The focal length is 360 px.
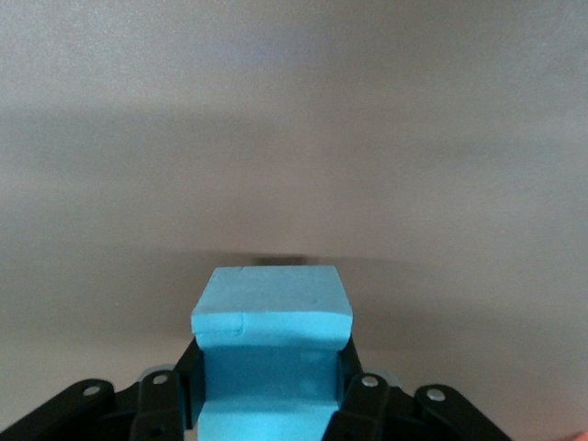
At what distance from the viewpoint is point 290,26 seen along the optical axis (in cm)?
16.4

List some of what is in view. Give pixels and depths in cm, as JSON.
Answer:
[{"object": "light blue block", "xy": [271, 353], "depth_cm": 13.2}]

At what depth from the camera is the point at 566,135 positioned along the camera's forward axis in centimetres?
18.0

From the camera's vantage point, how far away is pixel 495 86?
172mm

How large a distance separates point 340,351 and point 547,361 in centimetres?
17.9

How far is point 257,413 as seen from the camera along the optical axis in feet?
0.441

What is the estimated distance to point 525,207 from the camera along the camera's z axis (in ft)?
0.636

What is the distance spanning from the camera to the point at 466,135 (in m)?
0.181

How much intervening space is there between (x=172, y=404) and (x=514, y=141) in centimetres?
19.2

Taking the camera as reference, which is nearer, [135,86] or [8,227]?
[135,86]

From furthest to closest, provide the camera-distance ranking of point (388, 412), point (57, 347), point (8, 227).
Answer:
point (57, 347) > point (8, 227) > point (388, 412)

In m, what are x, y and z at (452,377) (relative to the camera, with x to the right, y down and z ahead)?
(0.104, 0.102, 0.236)

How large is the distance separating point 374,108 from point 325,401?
0.135 meters

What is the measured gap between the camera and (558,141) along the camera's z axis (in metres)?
0.181

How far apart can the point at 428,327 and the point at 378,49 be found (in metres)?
0.163

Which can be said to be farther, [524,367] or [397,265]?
[524,367]

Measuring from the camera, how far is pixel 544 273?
20.8 cm

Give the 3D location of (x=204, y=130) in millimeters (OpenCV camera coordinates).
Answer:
(-47, -48, 181)
